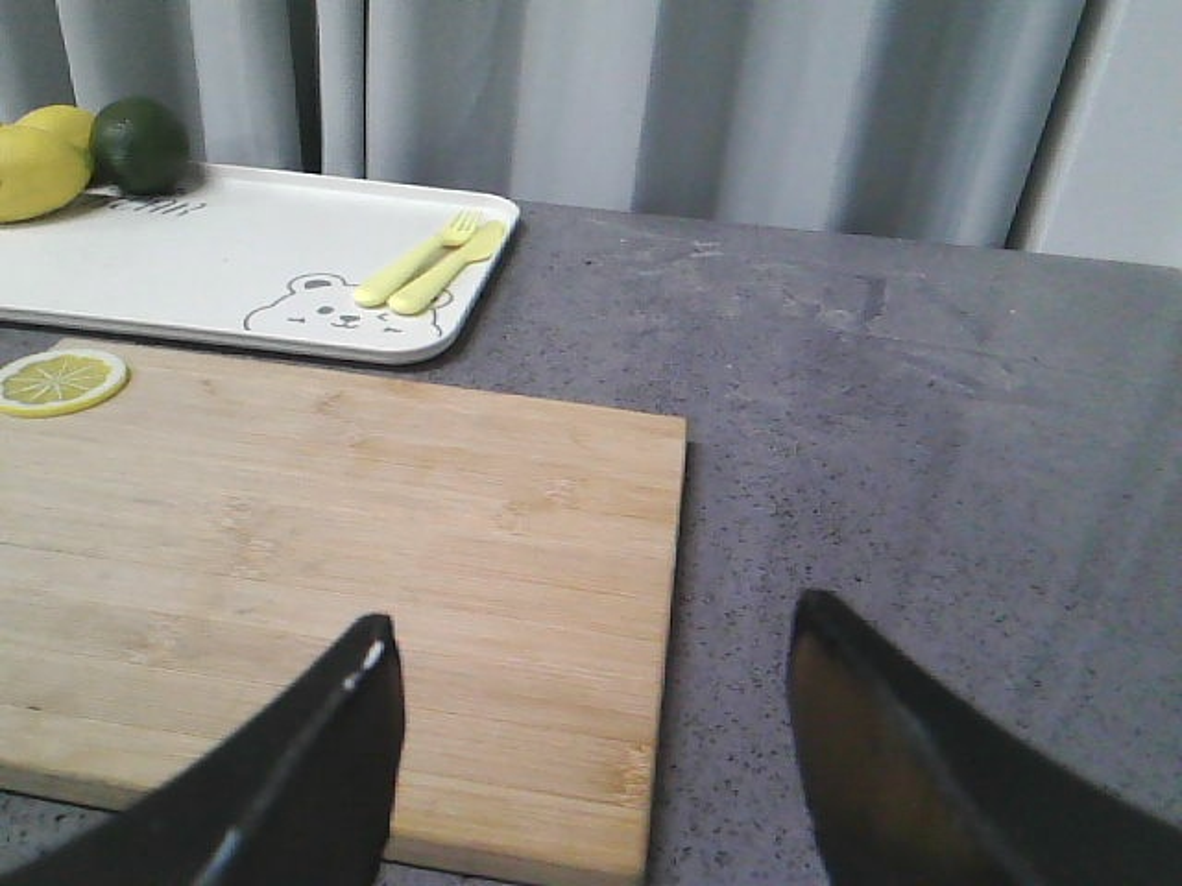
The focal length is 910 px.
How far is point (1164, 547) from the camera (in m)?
0.410
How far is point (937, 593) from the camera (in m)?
0.374
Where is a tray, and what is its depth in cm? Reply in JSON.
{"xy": [252, 259], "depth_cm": 60.0}
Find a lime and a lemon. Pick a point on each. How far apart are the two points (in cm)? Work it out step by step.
Lime: pixel (137, 137), depth ≈ 64.5 cm
Lemon: pixel (43, 167), depth ≈ 60.7 cm
Gap across the image ≈ 5.4 cm
Depth gap = 64.5 − 60.7 = 3.8 cm
Straight-line distance = √(gap across the image² + depth gap²) = √(5.4² + 3.8²) = 6.6 cm
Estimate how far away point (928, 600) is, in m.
0.370
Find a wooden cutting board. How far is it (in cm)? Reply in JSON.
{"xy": [204, 525], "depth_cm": 35.7}
